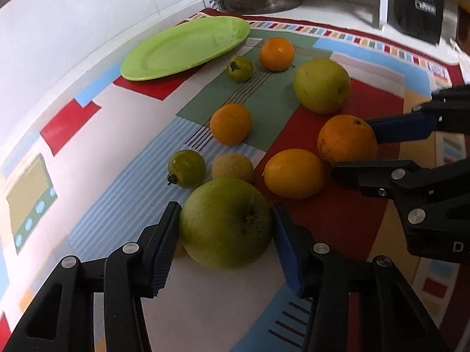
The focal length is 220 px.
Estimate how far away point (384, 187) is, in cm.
8.2
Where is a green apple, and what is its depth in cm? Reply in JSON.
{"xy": [224, 224], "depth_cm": 9.2}
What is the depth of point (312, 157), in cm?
12.9
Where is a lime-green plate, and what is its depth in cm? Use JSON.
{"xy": [189, 44], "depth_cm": 34.3}
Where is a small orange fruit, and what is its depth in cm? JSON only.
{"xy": [276, 52], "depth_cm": 21.6}
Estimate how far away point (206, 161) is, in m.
0.179
